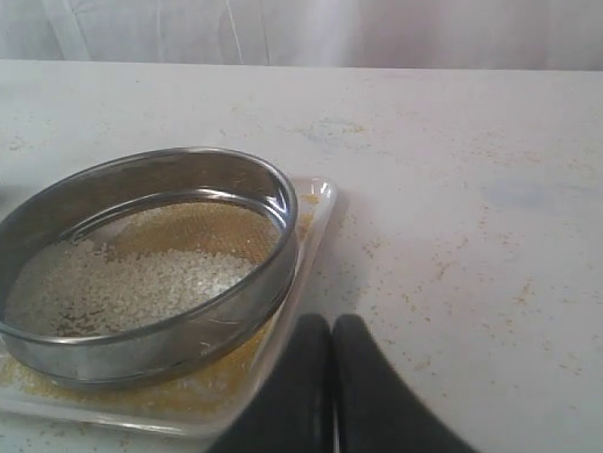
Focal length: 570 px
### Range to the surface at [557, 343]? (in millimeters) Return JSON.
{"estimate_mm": 323}

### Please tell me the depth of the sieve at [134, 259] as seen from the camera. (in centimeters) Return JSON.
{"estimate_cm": 41.7}

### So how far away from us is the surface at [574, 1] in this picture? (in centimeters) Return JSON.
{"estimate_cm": 65.4}

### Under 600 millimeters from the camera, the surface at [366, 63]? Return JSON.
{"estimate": false}

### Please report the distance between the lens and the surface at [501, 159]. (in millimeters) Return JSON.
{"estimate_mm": 496}

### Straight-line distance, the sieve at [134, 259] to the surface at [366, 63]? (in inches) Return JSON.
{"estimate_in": 19.3}

